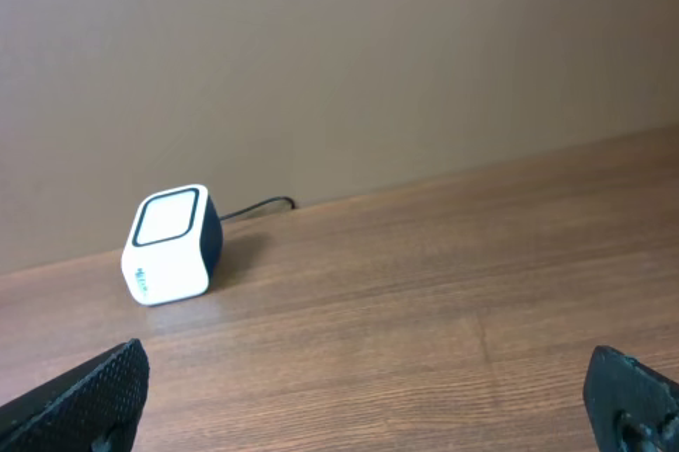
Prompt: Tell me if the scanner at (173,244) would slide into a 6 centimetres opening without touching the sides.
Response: Nope

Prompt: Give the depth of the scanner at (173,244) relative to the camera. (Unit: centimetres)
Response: 48.1

